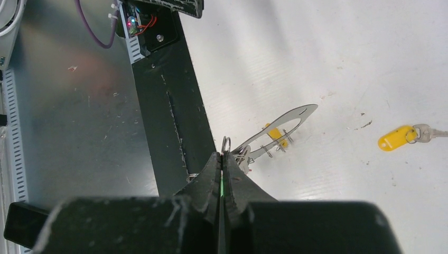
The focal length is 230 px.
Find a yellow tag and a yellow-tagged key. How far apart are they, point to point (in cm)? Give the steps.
Yellow tag: pixel (274, 133), depth ≈ 36.3 cm
Yellow-tagged key: pixel (402, 136), depth ≈ 31.2 cm
Difference across the image ≈ 16.6 cm
Depth difference = 36.3 − 31.2 = 5.1 cm
Total distance = √(difference across the image² + depth difference²) = √(16.6² + 5.1²) = 17.4 cm
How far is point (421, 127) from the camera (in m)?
0.31
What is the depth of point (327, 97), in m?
0.35
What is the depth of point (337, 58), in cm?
35.1
